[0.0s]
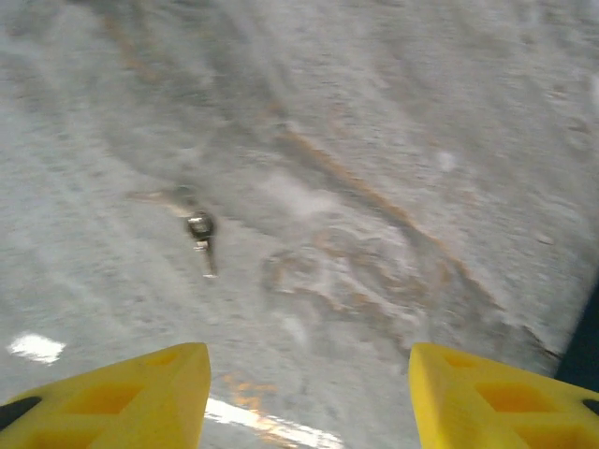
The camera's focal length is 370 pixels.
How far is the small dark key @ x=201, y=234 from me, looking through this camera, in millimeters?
around 163 millimetres
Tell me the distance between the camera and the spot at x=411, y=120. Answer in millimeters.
around 184 millimetres
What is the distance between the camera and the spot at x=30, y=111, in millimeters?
around 140 millimetres
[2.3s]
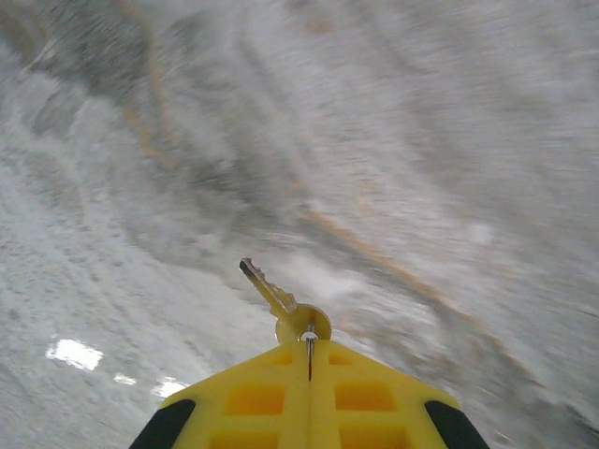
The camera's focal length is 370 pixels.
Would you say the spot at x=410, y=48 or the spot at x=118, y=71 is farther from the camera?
the spot at x=410, y=48
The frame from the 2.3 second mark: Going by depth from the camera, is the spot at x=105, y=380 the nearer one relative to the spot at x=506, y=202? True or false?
true
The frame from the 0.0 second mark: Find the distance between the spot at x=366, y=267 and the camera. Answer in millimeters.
around 187 millimetres
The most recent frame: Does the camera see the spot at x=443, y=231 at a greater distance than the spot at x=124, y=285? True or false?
true
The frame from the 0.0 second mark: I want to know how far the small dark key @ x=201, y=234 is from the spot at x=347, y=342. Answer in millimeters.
around 92 millimetres
